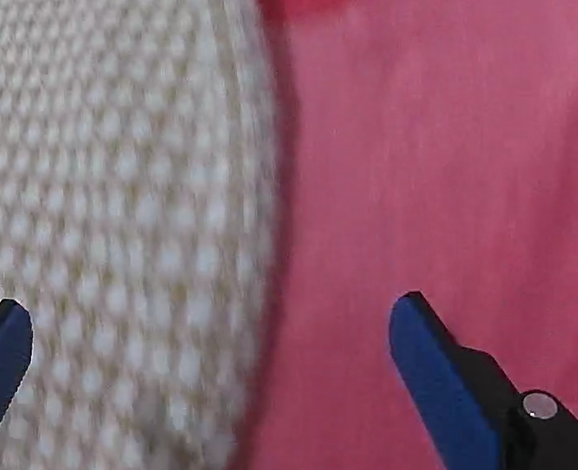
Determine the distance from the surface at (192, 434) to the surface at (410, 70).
12.6 centimetres

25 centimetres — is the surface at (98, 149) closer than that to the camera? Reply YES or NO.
YES

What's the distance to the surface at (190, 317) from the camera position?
13.5 centimetres

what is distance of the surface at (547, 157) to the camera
13.0 centimetres

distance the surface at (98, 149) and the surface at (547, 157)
13.9 centimetres

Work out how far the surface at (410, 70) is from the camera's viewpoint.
15.3 centimetres

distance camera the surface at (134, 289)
14.1 centimetres

